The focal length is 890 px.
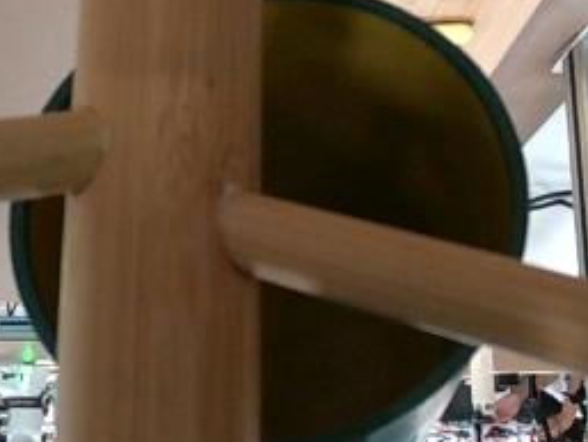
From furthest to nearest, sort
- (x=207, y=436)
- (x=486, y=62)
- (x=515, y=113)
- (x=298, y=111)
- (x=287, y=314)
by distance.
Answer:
1. (x=515, y=113)
2. (x=486, y=62)
3. (x=298, y=111)
4. (x=287, y=314)
5. (x=207, y=436)

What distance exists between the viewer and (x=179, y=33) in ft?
0.354

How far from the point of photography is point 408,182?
0.177m

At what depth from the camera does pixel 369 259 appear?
3.83 inches

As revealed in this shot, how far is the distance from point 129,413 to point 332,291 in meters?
0.026

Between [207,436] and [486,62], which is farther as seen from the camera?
[486,62]

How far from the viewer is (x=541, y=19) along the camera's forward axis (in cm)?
58.8

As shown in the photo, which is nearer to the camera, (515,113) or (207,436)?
(207,436)

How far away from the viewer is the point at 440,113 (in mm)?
166

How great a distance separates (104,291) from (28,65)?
0.597 meters

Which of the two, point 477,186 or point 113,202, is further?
point 477,186

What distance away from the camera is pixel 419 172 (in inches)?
6.88

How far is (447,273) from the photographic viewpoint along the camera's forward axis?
3.68 inches

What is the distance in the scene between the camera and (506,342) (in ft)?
0.300

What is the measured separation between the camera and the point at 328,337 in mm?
153

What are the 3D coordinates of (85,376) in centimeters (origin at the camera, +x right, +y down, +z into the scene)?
(-2.3, 1.8, 10.1)

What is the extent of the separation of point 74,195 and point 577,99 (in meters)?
0.550

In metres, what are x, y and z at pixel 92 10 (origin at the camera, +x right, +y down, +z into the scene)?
(-0.025, -0.026, 0.112)

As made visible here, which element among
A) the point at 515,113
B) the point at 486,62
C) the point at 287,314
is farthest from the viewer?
the point at 515,113

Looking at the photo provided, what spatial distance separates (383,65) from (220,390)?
88 mm

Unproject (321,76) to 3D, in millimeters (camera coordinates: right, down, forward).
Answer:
(6, -28, 175)

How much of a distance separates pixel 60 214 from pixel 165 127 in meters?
0.047

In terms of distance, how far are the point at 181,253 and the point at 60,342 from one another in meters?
0.019
